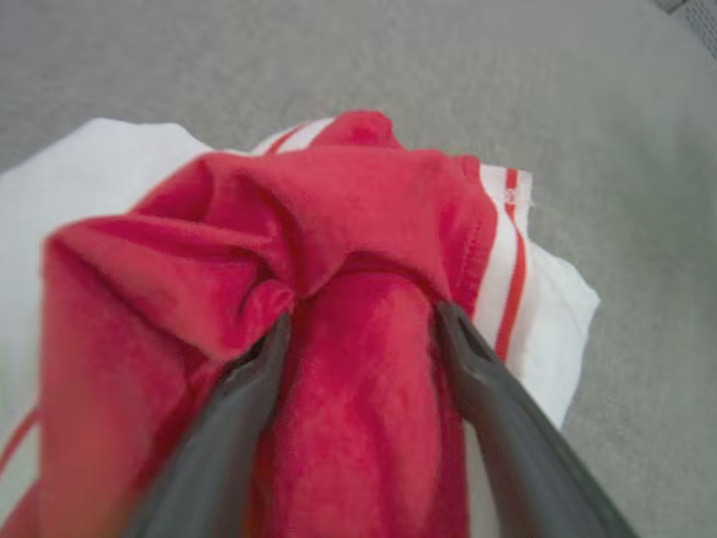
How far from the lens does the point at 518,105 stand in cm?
21.2

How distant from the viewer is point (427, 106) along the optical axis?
7.74 inches

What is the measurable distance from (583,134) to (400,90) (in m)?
0.115

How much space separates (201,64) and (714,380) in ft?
1.039

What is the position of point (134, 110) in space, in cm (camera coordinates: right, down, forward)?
(-10.5, -7.4, 17.0)

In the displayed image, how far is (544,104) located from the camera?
217 mm

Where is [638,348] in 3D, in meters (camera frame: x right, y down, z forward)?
(0.138, 0.039, 0.178)

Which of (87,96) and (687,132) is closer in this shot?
(87,96)

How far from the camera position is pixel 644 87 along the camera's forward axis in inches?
9.87

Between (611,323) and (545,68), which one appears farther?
(545,68)

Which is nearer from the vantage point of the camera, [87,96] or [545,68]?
[87,96]

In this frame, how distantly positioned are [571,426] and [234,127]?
201 mm

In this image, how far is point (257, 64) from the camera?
189 mm

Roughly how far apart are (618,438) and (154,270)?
0.194 meters

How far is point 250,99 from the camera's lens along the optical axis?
18.0cm

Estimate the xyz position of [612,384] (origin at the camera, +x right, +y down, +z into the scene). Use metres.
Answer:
(0.117, 0.053, 0.168)

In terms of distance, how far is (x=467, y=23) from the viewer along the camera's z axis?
232mm

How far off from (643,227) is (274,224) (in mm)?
215

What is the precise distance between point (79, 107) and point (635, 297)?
28.7cm

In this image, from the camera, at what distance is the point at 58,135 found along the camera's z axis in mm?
159

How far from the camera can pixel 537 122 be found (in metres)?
0.211
